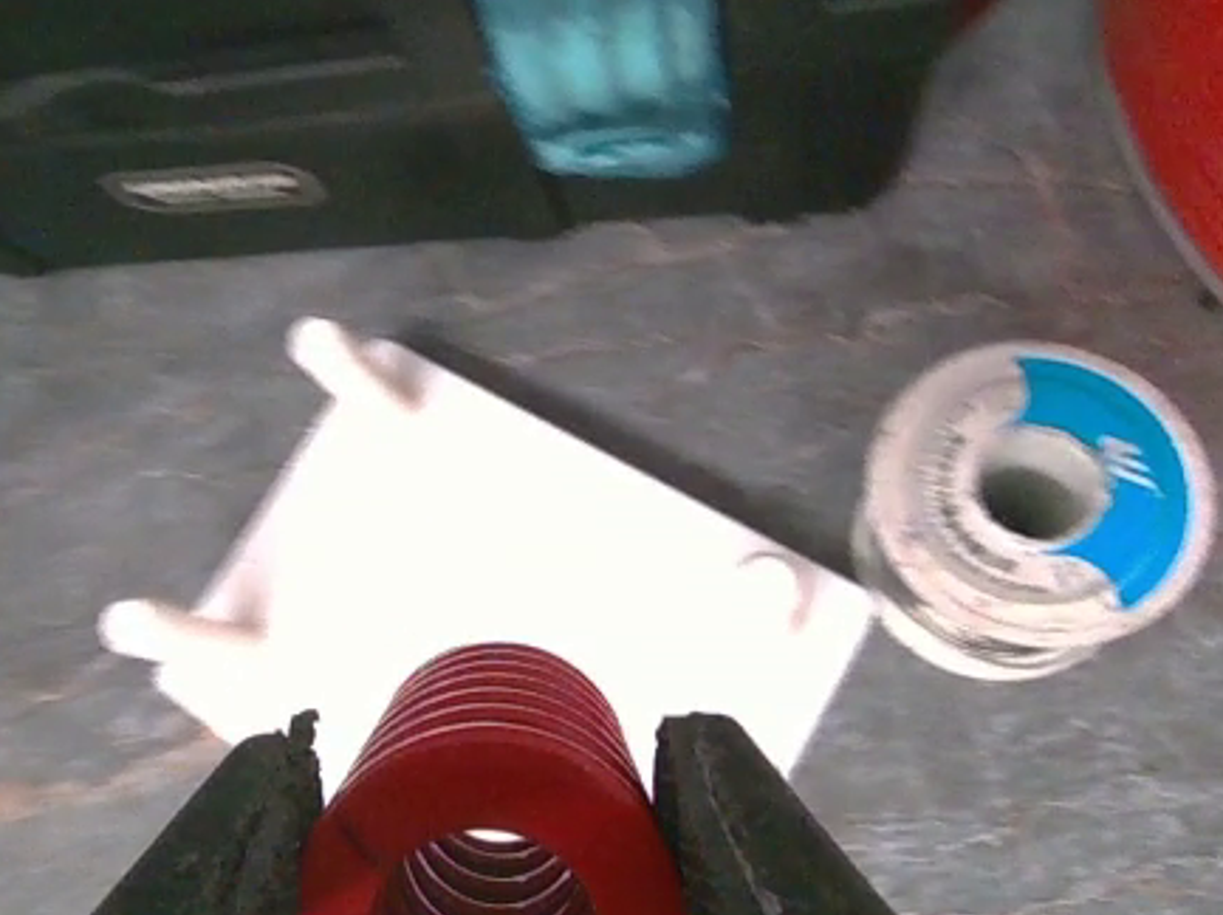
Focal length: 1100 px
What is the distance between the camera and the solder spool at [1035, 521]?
228 mm
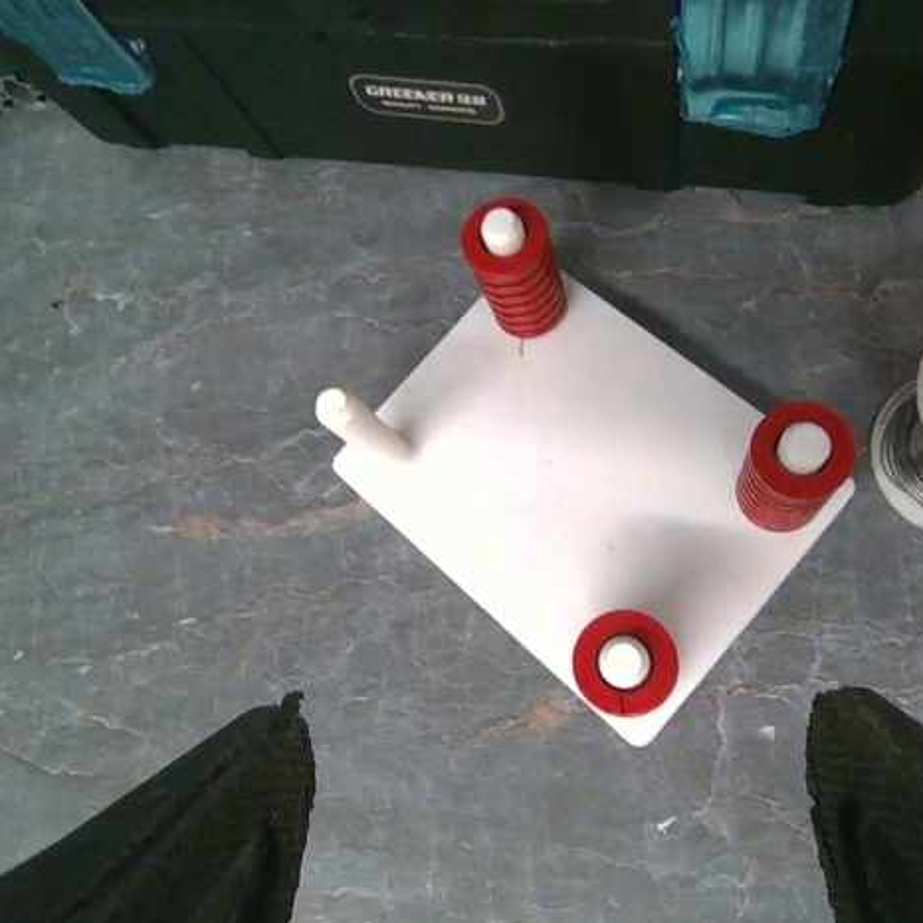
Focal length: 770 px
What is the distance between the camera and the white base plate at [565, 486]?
286 mm
